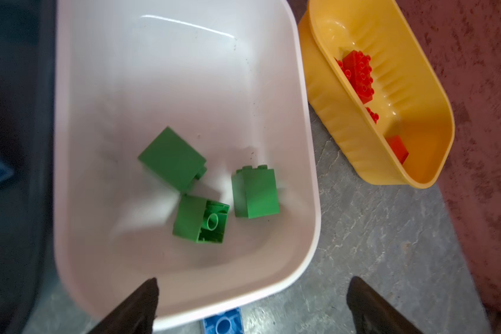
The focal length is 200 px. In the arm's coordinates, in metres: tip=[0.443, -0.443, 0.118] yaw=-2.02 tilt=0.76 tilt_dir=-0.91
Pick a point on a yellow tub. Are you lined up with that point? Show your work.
Yellow tub: pixel (340, 26)
Where the gripper would land if lowered straight down: (209, 257)
Offset right in the image ≈ 0.179 m
Offset up in the image ≈ 0.293 m
Image right, in the arm's axes = (cos(yaw), sin(yaw)) = (cos(-2.02), sin(-2.02)) = (-0.434, -0.901)
Image up, in the arm's axes = (-sin(yaw), cos(yaw)) = (0.901, -0.434)
Move = offset right × image right + offset up × image up = 0.179 × (-0.434, -0.901) + 0.293 × (0.901, -0.434) = (0.186, -0.288) m
Target = tip + move = (0.443, -0.443) + (0.186, -0.288) = (0.629, -0.731) m
Distance to move = √(0.186² + (-0.288)²) = 0.343 m
Lined up (within 0.02 m)? 0.343 ≥ 0.02, so no
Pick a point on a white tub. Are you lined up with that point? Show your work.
White tub: pixel (196, 67)
Where the gripper would land if lowered straight down: (209, 257)
Offset right in the image ≈ -0.021 m
Offset up in the image ≈ 0.172 m
Image right, in the arm's axes = (cos(yaw), sin(yaw)) = (cos(-2.02), sin(-2.02)) = (-0.434, -0.901)
Image up, in the arm's axes = (-sin(yaw), cos(yaw)) = (0.901, -0.434)
Move = offset right × image right + offset up × image up = -0.021 × (-0.434, -0.901) + 0.172 × (0.901, -0.434) = (0.164, -0.056) m
Target = tip + move = (0.443, -0.443) + (0.164, -0.056) = (0.607, -0.499) m
Distance to move = √(0.164² + (-0.056)²) = 0.173 m
Lined up (within 0.02 m)? 0.173 ≥ 0.02, so no
